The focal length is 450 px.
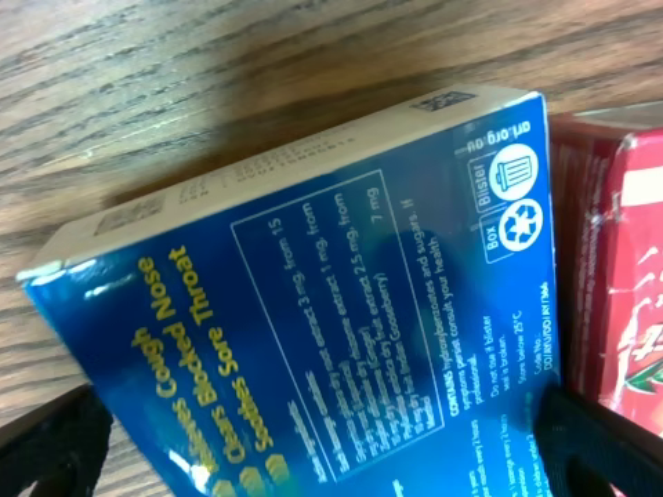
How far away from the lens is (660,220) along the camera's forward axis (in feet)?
0.25

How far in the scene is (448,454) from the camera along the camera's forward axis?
89 mm

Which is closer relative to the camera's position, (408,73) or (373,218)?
(373,218)

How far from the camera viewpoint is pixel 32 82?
0.08m

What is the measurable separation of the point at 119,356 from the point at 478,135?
0.06 metres

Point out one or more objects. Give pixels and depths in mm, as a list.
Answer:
- blue box (334, 318): 72 mm

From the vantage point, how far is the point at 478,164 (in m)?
0.07

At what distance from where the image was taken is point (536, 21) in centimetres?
8.7

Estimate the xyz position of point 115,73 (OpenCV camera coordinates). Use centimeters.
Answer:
(-4.0, -3.3, 8.1)

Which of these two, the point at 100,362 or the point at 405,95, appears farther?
the point at 405,95

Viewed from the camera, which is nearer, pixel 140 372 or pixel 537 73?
pixel 140 372

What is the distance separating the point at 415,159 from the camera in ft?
0.22

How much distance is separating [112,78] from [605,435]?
0.348 feet

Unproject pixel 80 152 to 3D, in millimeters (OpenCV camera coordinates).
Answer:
(-50, -19, 86)

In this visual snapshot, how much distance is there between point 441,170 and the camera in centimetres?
6.7

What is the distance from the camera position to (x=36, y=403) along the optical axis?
4.33 inches

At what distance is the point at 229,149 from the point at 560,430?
85 mm

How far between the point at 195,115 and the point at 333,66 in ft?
0.09
